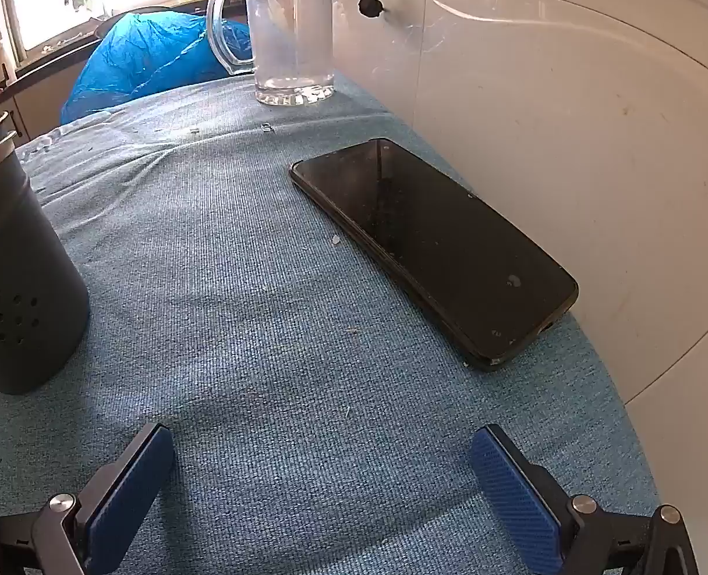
[request] Is pixel [234, 401] at less than 7 centimetres from the camera? Format: JSON
[reply] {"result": false}
[request] Which one's further back, pixel [456, 566] or pixel [99, 176]? Format: JSON
[reply] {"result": "pixel [99, 176]"}
[request] Give an estimate of the distance between pixel [234, 401] and pixel [456, 566]. [centimetres] Format: JSON
[reply] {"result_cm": 9.2}
[request] how far away is pixel [199, 563] from the camera in this shot
[centimetres] Format: JSON
[reply] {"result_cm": 7.5}
[request] Is pixel [133, 344] more remote from the camera than pixel [591, 168]? Format: JSON
[reply] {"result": false}
[request] Depth estimate for pixel [147, 267], please. [centimetres] Format: JSON
[reply] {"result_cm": 15.1}
